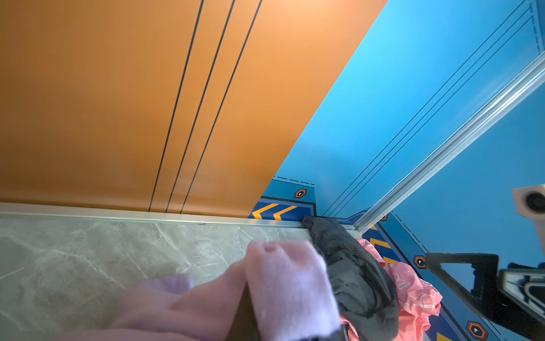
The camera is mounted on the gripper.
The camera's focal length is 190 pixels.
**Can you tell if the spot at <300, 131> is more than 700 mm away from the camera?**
no

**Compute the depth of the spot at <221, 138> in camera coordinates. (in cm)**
About 40 cm.

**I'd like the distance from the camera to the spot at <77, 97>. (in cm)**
Somewhere near 28 cm.

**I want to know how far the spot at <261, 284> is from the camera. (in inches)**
About 3 in.

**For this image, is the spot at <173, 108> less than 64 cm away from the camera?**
yes

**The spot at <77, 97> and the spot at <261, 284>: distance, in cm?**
Roughly 38 cm in a straight line.

